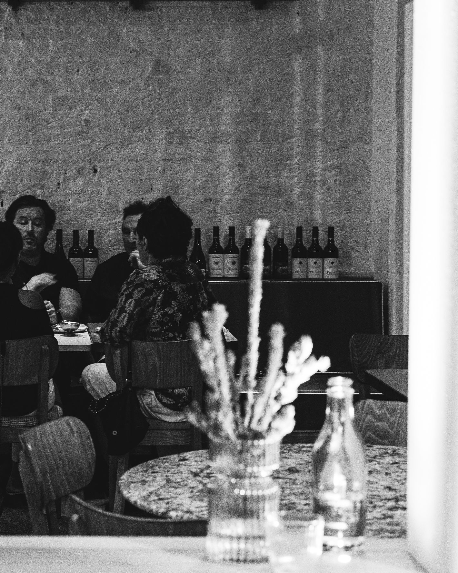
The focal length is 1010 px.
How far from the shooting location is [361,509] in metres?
1.45

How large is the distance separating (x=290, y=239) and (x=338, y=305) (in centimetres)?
57

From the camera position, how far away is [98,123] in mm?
6047

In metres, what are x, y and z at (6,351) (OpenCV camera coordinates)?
(-0.80, 0.23, 3.63)

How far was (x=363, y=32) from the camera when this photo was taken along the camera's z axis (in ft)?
19.7

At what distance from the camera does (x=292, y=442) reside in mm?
5028

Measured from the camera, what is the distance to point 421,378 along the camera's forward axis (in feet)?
4.45

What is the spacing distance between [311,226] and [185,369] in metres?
2.72

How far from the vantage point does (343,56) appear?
602 centimetres

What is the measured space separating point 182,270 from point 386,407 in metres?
1.10

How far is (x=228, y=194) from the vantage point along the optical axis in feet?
19.9

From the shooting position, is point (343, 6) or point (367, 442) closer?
point (367, 442)

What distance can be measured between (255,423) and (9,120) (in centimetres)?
504

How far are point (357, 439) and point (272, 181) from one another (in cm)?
458

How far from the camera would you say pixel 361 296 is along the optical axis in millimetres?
5776

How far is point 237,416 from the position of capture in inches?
52.8

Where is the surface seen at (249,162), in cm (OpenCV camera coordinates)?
(12, -75, 607)

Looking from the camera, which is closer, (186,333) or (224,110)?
(186,333)

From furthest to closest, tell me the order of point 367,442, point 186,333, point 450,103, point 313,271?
point 313,271 → point 186,333 → point 367,442 → point 450,103

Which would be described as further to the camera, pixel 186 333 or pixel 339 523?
pixel 186 333

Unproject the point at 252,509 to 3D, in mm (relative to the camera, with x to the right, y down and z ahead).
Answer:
(31, 295, 1344)

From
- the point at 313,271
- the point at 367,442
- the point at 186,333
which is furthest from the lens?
the point at 313,271

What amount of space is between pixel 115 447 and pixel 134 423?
0.11 m
